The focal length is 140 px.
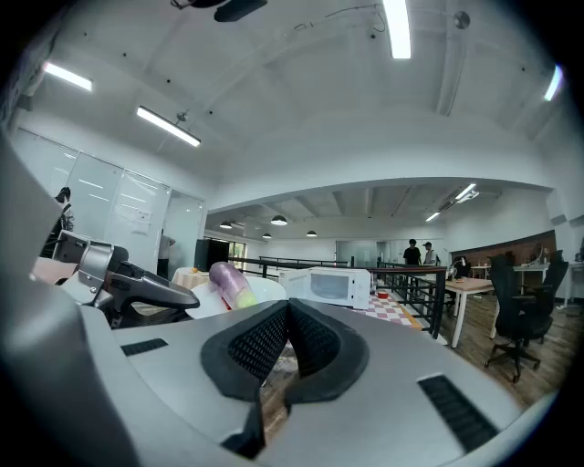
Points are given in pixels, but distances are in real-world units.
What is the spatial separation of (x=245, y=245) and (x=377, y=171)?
5.428m

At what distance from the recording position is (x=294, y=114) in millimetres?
2273

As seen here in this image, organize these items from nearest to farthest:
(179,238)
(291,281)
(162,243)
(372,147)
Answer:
1. (291,281)
2. (372,147)
3. (162,243)
4. (179,238)

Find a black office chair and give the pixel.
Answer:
(520, 319)

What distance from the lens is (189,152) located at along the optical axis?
107.40 inches

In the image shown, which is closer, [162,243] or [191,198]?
[162,243]

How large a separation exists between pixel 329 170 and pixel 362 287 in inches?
71.25

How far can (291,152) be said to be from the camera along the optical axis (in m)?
2.447

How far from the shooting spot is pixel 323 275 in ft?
3.232

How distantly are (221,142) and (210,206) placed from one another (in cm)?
166.4

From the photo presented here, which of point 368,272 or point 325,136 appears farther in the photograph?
point 325,136

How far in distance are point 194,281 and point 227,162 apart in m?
3.314

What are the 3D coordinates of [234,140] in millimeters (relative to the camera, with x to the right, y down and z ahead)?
(-1369, -2177, 2800)

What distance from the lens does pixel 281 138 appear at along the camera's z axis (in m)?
2.654

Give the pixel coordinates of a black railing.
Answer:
(411, 278)

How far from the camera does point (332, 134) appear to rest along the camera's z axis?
2111 mm

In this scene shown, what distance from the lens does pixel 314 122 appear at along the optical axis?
2339 millimetres

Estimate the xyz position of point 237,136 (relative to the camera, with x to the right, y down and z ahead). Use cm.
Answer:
(-129.0, -227.9, 280.6)

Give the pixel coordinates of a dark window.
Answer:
(330, 285)

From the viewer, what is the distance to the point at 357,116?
1.931 m
